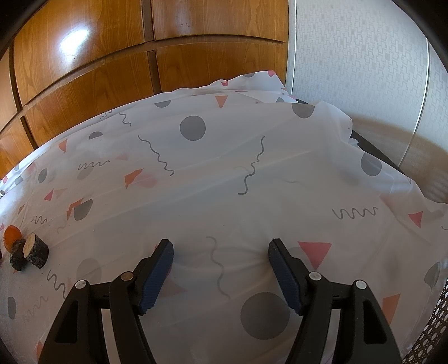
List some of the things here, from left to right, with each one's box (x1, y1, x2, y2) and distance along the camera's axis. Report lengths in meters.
1. white patterned tablecloth: [0, 71, 448, 364]; 0.174 m
2. brown wooden cabinet: [156, 41, 287, 92]; 0.322 m

